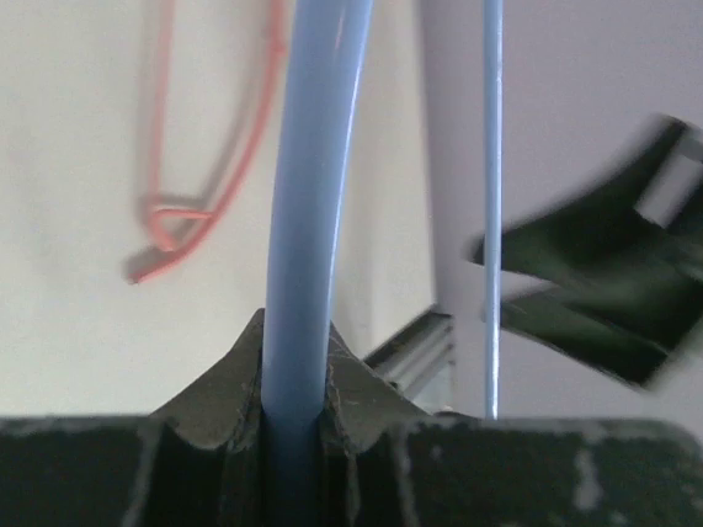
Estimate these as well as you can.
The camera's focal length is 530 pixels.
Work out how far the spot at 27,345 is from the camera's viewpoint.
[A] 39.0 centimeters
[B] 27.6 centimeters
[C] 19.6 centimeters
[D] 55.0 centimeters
B
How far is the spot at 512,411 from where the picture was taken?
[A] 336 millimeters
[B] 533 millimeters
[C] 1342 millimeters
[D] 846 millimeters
D
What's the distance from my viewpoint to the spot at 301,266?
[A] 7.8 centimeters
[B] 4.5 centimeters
A
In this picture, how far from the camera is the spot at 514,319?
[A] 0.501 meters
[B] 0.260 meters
B
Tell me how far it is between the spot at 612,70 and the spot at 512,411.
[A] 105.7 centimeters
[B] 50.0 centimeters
B
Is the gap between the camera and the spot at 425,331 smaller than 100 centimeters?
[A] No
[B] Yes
B
